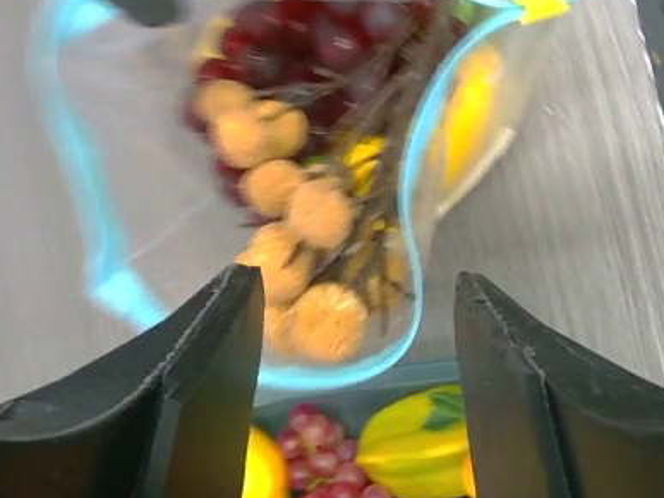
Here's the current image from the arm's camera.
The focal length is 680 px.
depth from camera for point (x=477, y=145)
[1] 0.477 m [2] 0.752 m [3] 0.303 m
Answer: 3
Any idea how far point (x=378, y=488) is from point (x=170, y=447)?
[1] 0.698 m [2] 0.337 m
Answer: 2
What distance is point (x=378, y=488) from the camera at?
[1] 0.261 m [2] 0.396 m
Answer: 2
